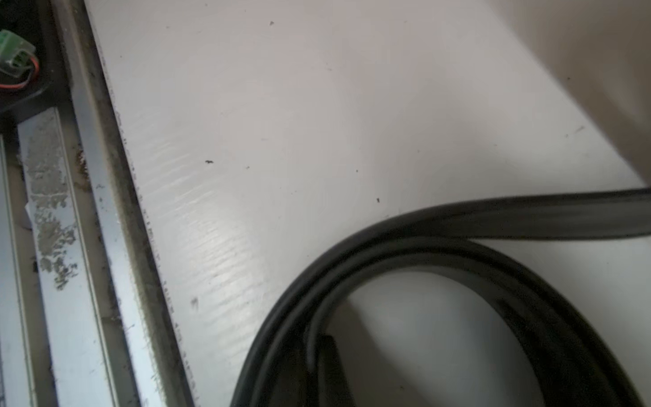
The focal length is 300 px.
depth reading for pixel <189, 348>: 11.8 centimeters
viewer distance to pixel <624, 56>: 14.5 centimeters
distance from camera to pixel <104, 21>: 16.2 centimeters
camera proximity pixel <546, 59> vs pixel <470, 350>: Pixel <470, 350>
